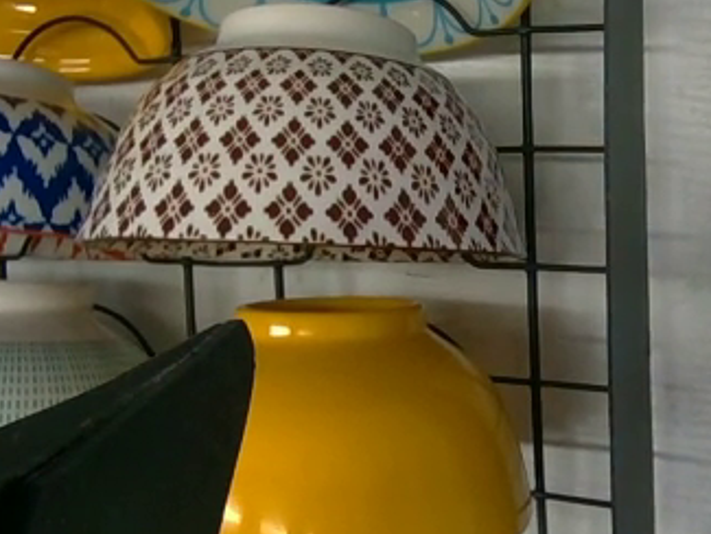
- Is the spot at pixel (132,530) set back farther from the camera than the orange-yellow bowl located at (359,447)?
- no
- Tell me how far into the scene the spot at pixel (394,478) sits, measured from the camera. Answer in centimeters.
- I'd estimate 19.8 cm.
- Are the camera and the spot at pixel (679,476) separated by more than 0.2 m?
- yes
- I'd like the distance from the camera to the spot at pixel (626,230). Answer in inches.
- Around 8.6 in.
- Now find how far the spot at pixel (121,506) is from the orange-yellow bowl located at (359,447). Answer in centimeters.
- roughly 9.9 cm
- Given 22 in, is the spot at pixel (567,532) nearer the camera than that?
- yes
